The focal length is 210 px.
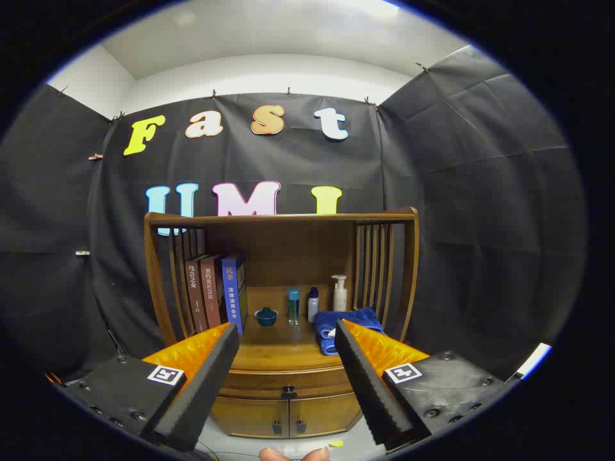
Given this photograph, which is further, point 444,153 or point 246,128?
point 246,128

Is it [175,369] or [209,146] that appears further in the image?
[209,146]

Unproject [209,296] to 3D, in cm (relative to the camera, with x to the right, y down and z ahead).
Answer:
(-26.2, 20.4, 49.4)

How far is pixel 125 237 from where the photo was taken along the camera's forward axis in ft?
2.727

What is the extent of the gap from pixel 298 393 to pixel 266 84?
73.23 inches

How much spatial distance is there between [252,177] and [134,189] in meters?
0.703

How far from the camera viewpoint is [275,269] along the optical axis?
0.693 m

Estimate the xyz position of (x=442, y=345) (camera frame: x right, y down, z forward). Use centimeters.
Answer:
(68.6, 62.1, 70.8)

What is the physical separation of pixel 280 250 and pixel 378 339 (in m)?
0.610

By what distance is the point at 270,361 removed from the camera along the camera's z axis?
0.393 metres

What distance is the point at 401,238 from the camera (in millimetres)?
977

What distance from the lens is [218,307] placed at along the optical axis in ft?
1.640

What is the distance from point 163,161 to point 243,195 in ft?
1.845

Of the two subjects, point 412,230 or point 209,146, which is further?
point 209,146

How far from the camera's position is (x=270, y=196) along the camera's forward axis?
1.041m

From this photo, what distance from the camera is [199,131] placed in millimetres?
998

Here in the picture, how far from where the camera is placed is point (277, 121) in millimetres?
1095

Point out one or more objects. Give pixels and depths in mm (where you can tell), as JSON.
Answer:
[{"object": "pump bottle", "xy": [340, 293], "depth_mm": 629}, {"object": "wooden cabinet", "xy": [282, 410]}, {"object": "teal bottle", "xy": [293, 306], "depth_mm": 605}, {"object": "drawer", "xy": [285, 382], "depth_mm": 346}, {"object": "bench", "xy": [282, 349], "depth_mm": 453}, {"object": "small blue lidded bowl", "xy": [266, 315], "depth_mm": 582}]
